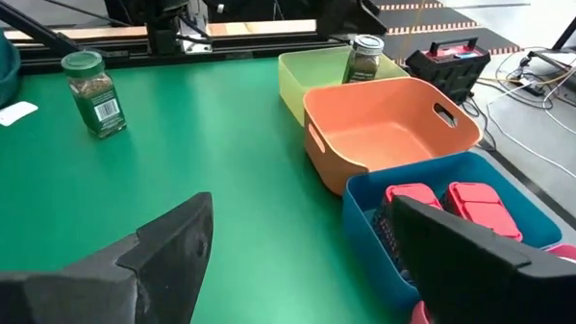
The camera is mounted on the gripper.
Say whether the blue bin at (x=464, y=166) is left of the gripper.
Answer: no
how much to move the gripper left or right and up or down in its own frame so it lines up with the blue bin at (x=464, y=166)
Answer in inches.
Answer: To center the blue bin at (x=464, y=166) on the tool axis, the gripper moves 8.7 in right and 3.7 in down.
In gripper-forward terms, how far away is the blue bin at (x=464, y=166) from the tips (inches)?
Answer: Close to 10.0 in.
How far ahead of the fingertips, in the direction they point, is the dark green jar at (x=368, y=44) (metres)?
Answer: The dark green jar at (x=368, y=44) is 0.404 m ahead.
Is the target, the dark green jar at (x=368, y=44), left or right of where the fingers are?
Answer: I'm going with right.
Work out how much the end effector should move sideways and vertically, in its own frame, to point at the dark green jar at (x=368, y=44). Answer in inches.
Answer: To line the gripper up with the dark green jar at (x=368, y=44) in its own frame, it should move 5.2 in right and 1.7 in up.
